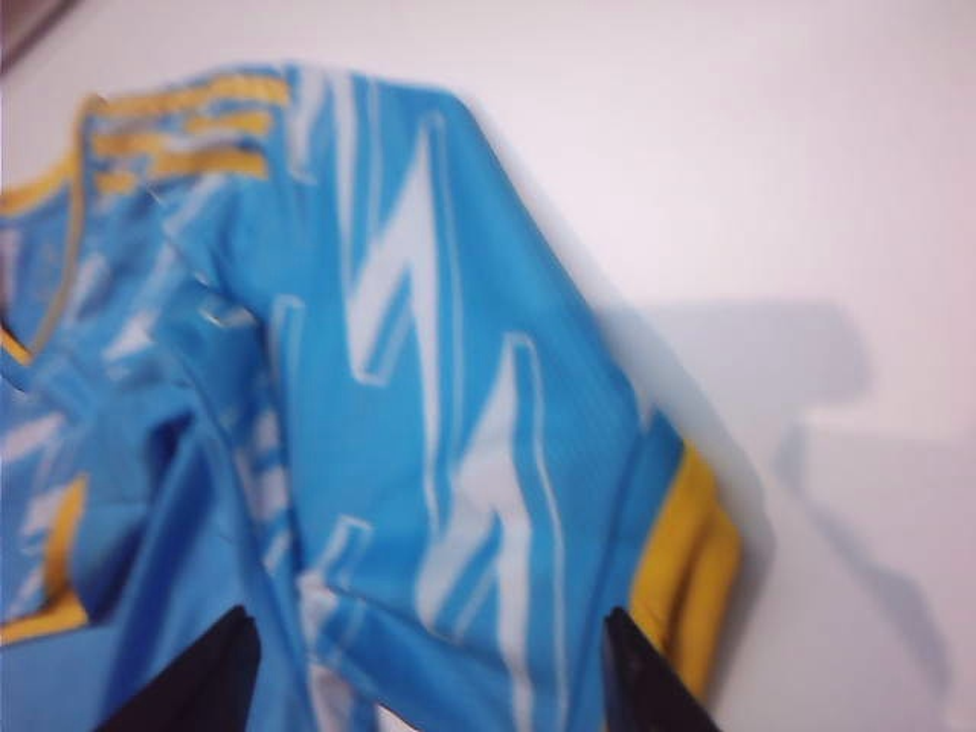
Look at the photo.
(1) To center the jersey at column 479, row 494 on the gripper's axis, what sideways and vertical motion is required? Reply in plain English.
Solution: Move 0.2 cm right and 6.5 cm down.
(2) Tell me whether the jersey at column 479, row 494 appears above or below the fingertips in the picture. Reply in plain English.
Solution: In the picture, the jersey at column 479, row 494 is above the fingertips.
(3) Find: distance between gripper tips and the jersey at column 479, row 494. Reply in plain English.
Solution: Roughly 11.9 cm.
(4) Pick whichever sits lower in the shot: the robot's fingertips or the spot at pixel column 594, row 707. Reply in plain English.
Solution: The spot at pixel column 594, row 707 is lower in the shot.
